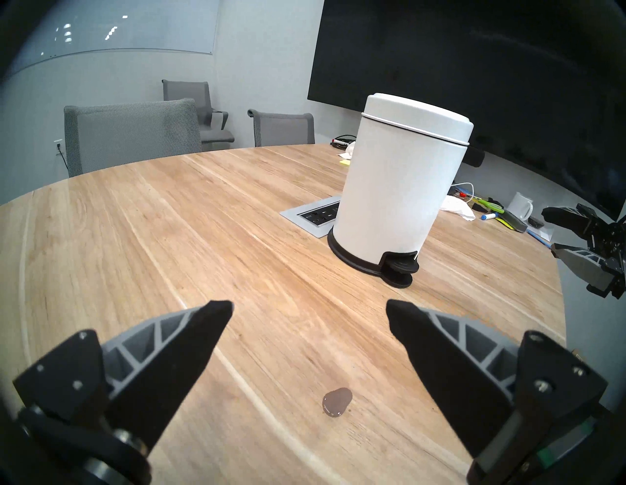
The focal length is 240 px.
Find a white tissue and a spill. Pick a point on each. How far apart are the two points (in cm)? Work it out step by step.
White tissue: pixel (453, 204), depth ≈ 76.3 cm
Spill: pixel (335, 401), depth ≈ 22.4 cm
Difference across the image ≈ 53.3 cm
Depth difference = 76.3 − 22.4 = 53.9 cm
Distance = √(difference across the image² + depth difference²) = √(53.3² + 53.9²) = 75.8 cm
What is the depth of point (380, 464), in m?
0.178
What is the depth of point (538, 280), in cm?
49.9
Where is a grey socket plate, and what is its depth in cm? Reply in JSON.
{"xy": [292, 214], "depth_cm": 53.7}
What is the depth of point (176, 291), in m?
0.301
